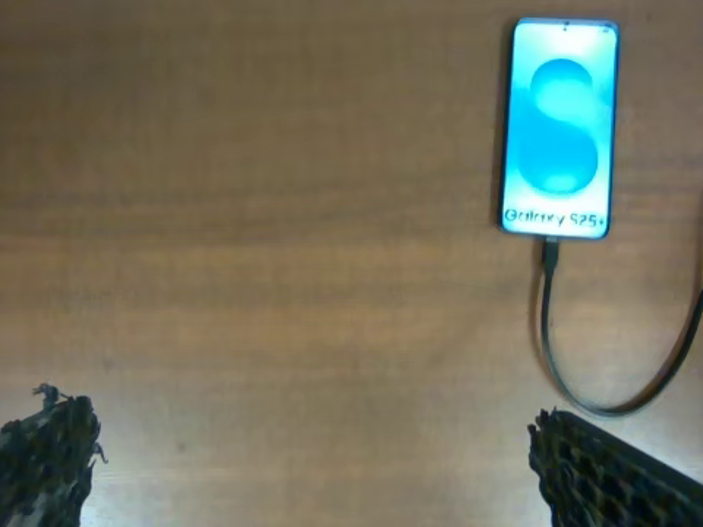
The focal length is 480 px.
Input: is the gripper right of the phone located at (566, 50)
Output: no
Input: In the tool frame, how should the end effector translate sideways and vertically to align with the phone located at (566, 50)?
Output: 17.5 cm to the right, 6.1 cm up
